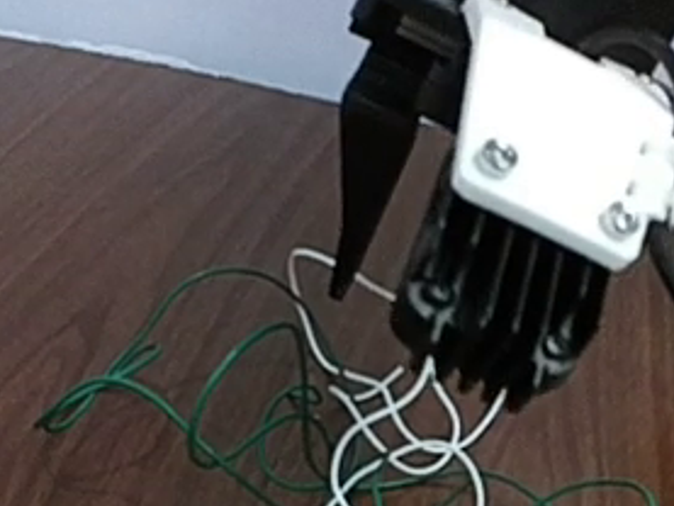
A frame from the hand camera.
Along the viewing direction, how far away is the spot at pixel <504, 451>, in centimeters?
I'd estimate 29.9 cm.
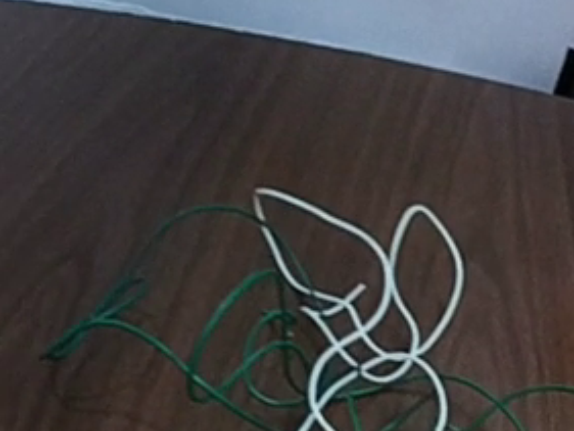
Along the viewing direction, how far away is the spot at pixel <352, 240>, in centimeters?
I'd estimate 33.9 cm.
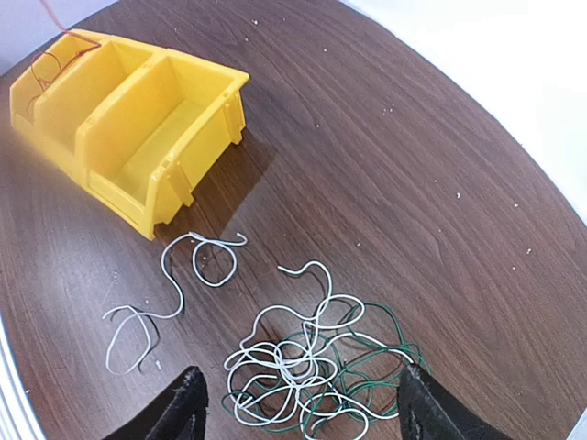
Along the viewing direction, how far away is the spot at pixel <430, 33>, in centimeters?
I'd estimate 41.0 cm.
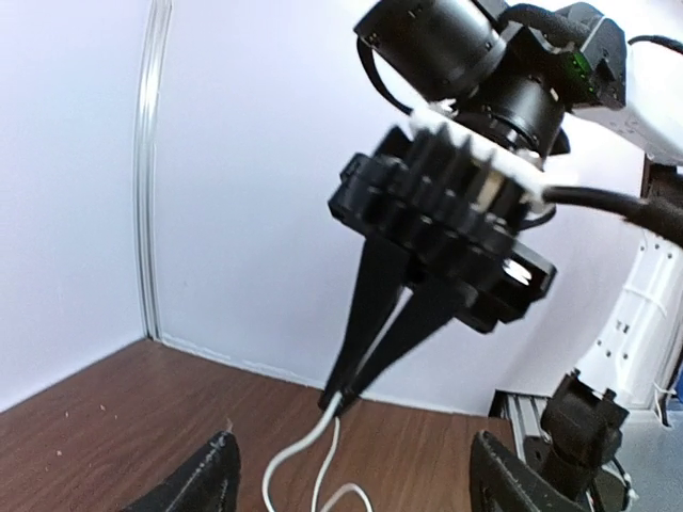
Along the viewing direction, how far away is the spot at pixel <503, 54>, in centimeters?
I'd estimate 14.5 cm.
